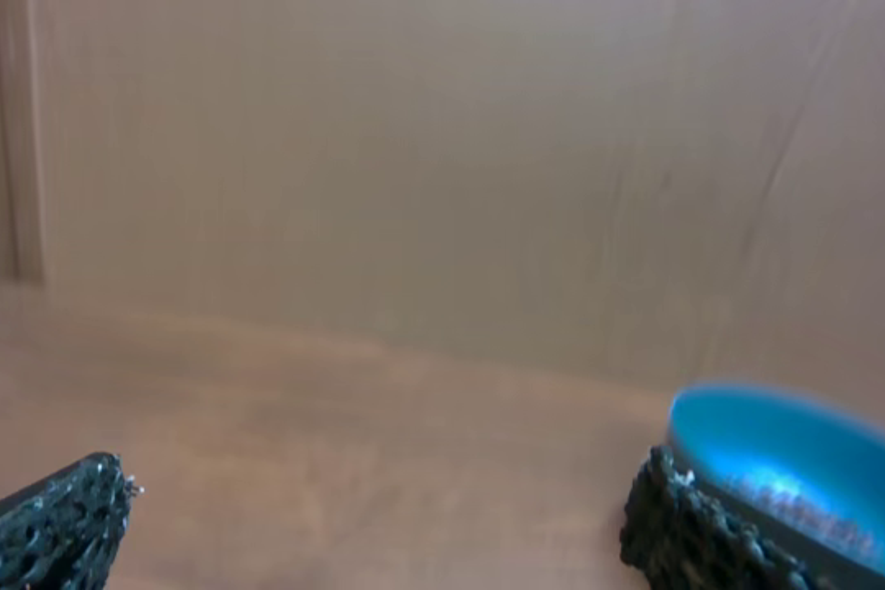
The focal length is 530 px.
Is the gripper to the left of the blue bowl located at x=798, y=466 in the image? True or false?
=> True.
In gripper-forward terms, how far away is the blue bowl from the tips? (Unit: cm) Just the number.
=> 22.6
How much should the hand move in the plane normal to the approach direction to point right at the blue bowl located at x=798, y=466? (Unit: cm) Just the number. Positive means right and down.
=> (30.6, 21.3)
